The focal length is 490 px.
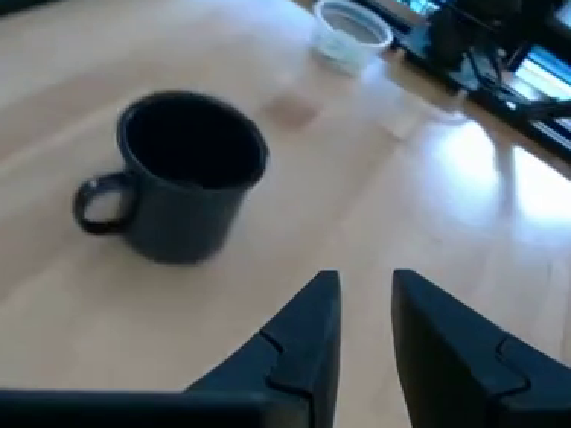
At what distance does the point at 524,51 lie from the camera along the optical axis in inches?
35.11

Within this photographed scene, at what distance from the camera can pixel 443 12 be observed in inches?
26.89

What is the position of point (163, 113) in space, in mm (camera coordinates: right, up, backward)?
(-89, 73, -362)

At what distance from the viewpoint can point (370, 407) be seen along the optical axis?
357 mm

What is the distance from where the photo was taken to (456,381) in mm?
66

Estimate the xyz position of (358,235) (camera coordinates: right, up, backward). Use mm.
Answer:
(69, -20, -463)

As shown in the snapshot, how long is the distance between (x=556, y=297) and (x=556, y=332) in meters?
0.048

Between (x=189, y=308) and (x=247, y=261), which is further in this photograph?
(x=247, y=261)

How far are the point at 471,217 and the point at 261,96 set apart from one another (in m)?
0.269

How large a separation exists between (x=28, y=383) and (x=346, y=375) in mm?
210

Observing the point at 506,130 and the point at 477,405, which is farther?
the point at 506,130

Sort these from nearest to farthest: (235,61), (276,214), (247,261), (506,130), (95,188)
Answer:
1. (95,188)
2. (247,261)
3. (276,214)
4. (235,61)
5. (506,130)

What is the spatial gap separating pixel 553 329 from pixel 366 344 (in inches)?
8.56

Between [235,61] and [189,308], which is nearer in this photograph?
[189,308]

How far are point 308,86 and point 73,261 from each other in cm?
35.4

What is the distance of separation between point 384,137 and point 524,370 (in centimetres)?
53.8

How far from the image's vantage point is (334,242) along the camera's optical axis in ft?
1.465

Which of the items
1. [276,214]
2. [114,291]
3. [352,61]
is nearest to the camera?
[114,291]

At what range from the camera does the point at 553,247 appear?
1.843 feet

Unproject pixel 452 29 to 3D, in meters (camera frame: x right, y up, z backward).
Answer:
(0.237, 0.260, -0.680)

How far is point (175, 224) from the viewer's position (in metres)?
0.339

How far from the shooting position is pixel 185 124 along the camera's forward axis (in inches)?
14.85

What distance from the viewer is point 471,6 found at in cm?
64.8
